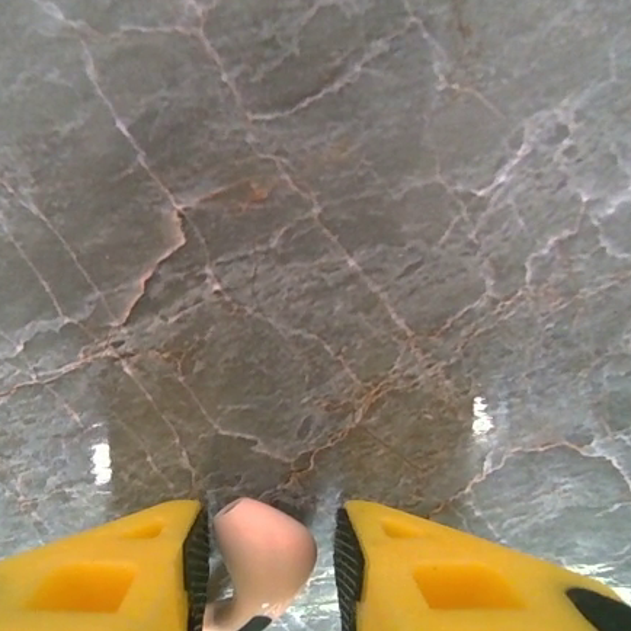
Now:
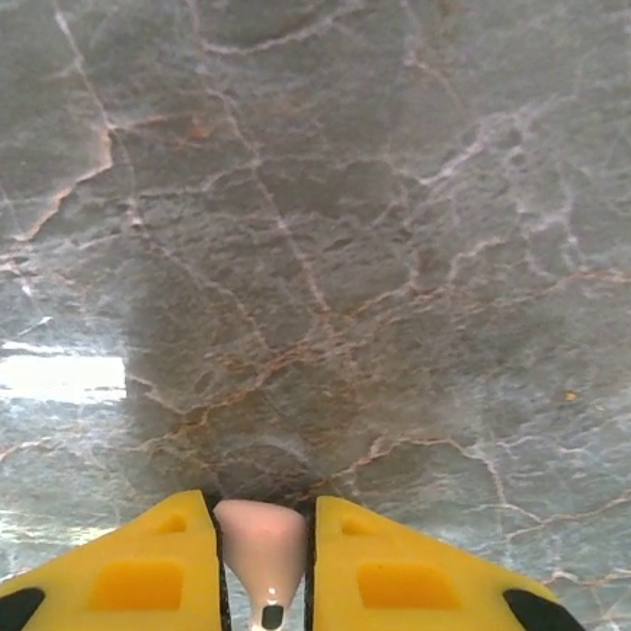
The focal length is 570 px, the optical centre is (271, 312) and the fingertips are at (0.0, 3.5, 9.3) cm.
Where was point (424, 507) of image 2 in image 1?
[553, 516]
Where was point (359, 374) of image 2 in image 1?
[456, 391]
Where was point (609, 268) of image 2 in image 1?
out of view
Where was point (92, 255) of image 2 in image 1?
[181, 326]
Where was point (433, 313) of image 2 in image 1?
[518, 317]
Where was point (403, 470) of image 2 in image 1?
[521, 481]
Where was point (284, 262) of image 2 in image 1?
[360, 297]
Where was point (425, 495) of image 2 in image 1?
[550, 503]
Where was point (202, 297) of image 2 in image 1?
[289, 345]
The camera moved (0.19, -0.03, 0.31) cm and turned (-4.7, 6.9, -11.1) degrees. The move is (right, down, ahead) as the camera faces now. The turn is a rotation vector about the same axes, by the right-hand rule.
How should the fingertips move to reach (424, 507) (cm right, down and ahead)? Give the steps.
In image 1: (553, 516)
Lens distortion: small, but the point shifts too little to triangulate reliably
Depth by eye ≈ 9.3 cm
Right of the camera = (x − centre x) × depth / focal length = (424 − 271) × 9.3 / 570 = 2.5 cm
Down from the camera = (y − centre y) × depth / focal length = (507 − 312) × 9.3 / 570 = 3.2 cm
From the fingertips = (right, down, depth) − fingertips = (2.5, 3.2, 9.3) − (0.0, 3.5, 9.3) = (2.5, -0.3, 0.0) cm
Would closing now pinch that exact spot? maybe
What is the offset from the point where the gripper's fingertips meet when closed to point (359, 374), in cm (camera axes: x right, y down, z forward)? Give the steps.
In image 1: (456, 391)
Lens distortion: small
Without the rotation = (456, 391) rotated by (4.7, -6.9, 11.1) degrees = (368, 369)
Disparity in x = 368 − 359 = 9 px, too small to triangulate
Depth by eye ≈ 8.3 cm
Right of the camera = (x − centre x) × depth / focal length = (359 − 271) × 8.3 / 570 = 1.3 cm
Down from the camera = (y − centre y) × depth / focal length = (374 − 312) × 8.3 / 570 = 0.9 cm
From the fingertips = (right, down, depth) − fingertips = (1.3, 0.9, 8.3) − (0.0, 3.5, 9.3) = (1.3, -2.6, -1.0) cm
Would closing now pinch that exact spot? no
